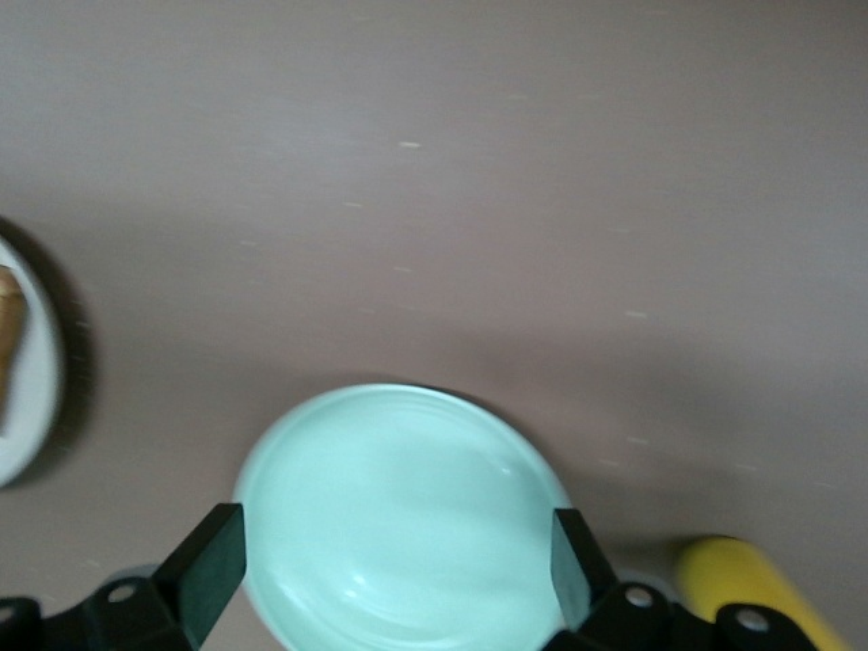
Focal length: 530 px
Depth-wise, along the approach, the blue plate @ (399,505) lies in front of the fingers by 15.1 centimetres.
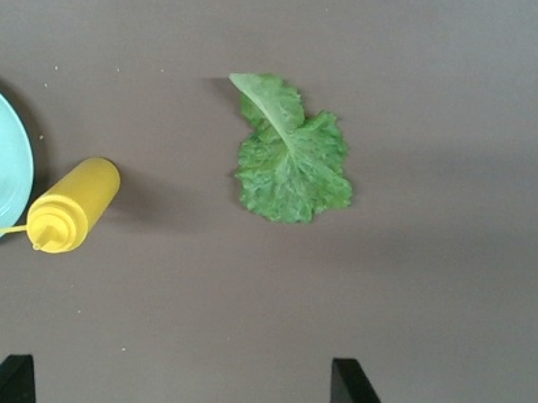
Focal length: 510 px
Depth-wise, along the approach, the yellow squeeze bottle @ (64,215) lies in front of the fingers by 22.1 centimetres.
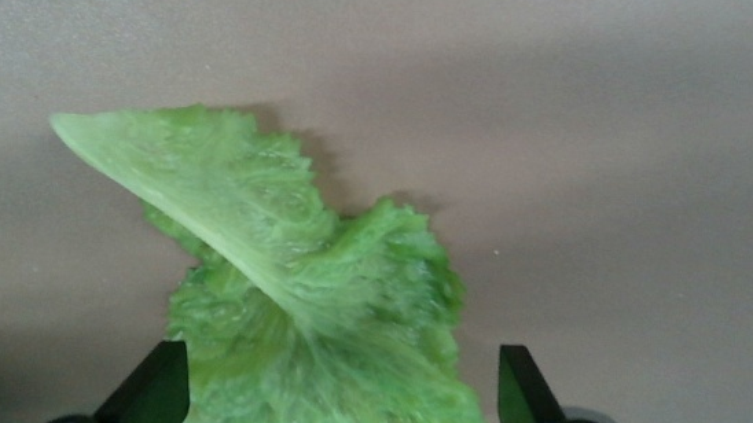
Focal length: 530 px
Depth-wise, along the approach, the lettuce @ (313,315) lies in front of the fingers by 1.8 centimetres.
